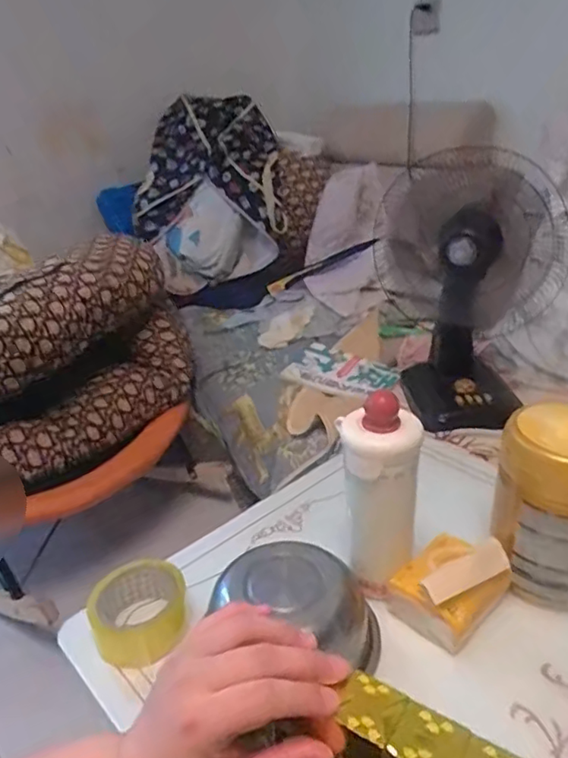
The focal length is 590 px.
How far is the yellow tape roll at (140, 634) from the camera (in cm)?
62.3
